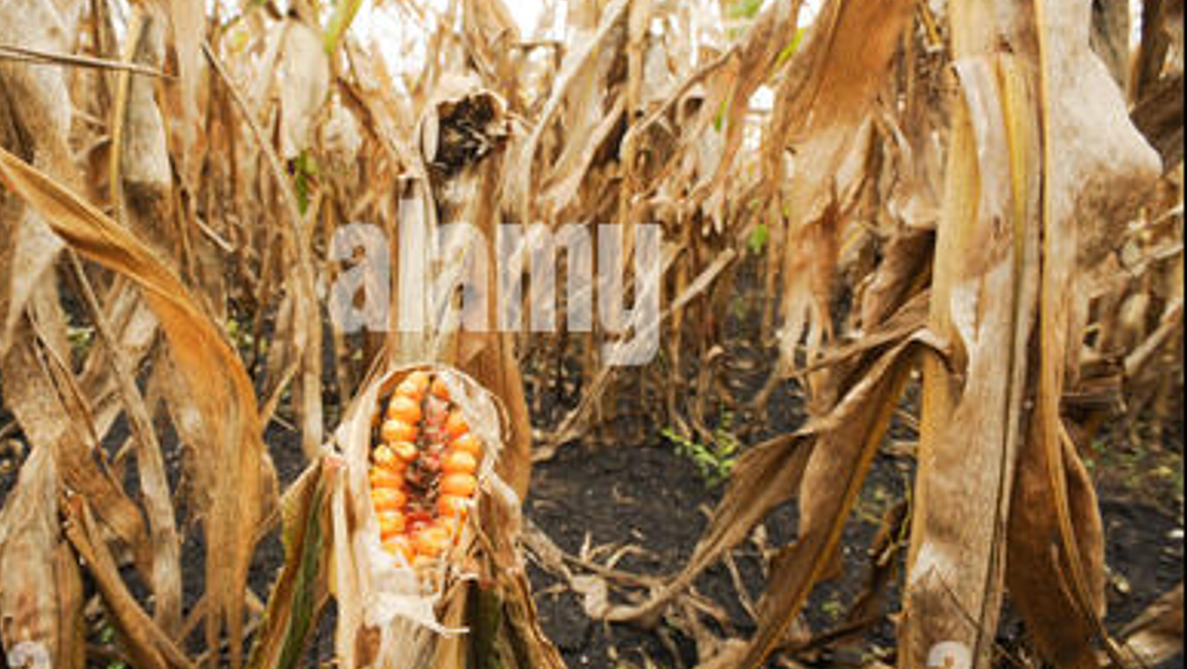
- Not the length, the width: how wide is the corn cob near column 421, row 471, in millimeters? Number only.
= 48
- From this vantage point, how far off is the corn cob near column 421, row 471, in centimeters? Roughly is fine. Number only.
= 34
